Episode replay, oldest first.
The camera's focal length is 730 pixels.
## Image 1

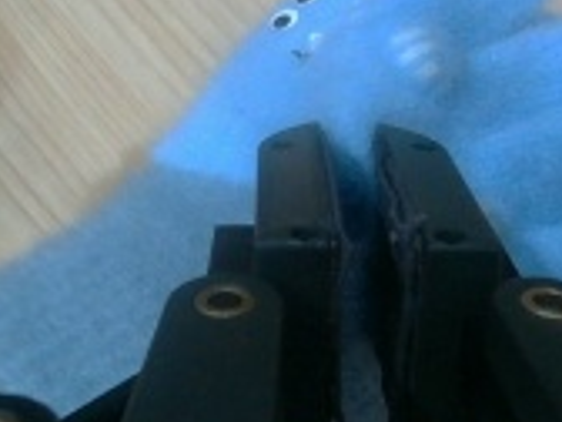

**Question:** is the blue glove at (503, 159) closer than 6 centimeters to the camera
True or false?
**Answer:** False.

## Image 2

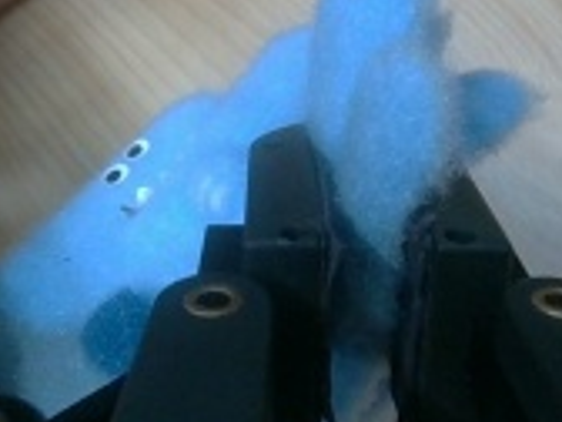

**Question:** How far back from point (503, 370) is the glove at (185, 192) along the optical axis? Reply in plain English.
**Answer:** Around 5.1 centimeters deeper.

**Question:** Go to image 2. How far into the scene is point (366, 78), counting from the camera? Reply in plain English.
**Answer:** 9.0 centimeters.

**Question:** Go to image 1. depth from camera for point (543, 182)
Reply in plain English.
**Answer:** 10.5 centimeters, roughly.

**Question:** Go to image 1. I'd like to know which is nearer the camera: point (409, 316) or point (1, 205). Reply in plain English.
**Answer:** Pretty sure it's point (409, 316).

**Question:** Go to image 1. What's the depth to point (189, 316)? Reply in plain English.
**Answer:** It's about 7.1 centimeters away.

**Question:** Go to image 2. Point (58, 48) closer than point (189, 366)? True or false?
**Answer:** False.

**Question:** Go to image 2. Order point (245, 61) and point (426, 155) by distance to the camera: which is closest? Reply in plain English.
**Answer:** Point (426, 155) sits closer.

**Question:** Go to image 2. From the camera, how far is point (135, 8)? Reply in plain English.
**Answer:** Depth: 24.5 centimeters.

